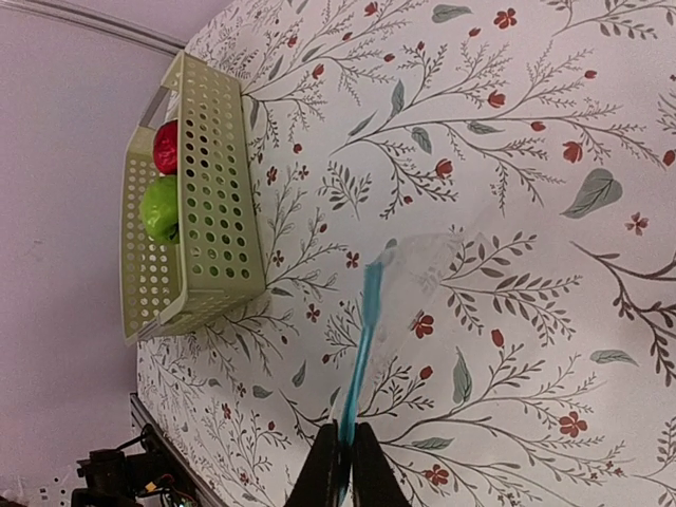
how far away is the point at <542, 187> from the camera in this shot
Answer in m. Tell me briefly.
In this image, the depth of the point at <542, 187> is roughly 0.164m.

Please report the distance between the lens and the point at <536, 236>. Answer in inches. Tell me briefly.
The estimated depth of the point at <536, 236> from the camera is 6.5in.

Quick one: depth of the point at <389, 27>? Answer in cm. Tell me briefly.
The point at <389, 27> lies at roughly 24.4cm from the camera.

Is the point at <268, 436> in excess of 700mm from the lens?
No.

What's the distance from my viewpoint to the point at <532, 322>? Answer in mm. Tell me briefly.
The point at <532, 322> is at a depth of 162mm.

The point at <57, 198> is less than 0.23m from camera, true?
No.

